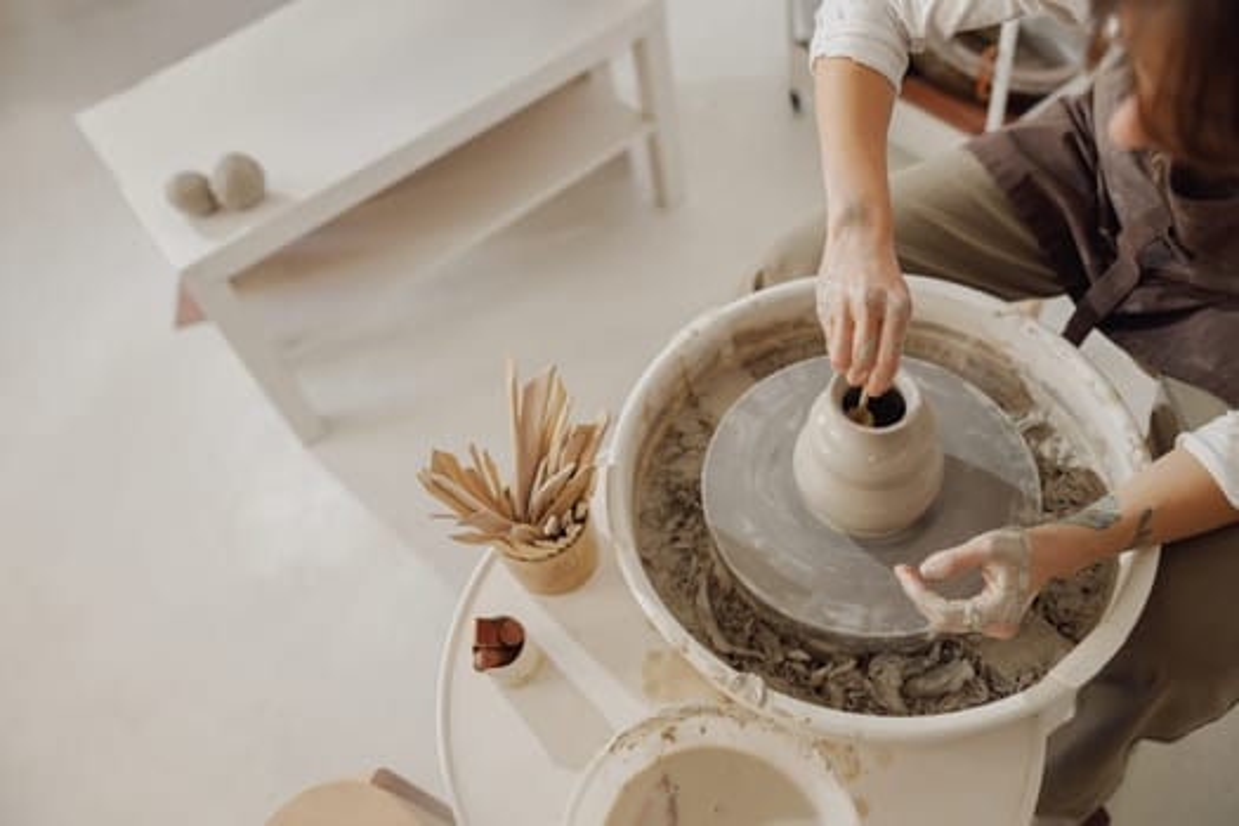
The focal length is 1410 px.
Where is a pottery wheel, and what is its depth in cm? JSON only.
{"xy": [836, 558], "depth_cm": 127.3}
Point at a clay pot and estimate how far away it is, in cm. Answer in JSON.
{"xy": [869, 459], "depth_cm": 119.4}
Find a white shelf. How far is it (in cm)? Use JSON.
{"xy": [433, 215], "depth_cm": 195.8}
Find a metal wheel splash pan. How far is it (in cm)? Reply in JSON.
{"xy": [961, 333], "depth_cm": 138.4}
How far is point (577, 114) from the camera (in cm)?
204.9
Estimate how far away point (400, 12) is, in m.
1.946
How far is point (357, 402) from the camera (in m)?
2.059
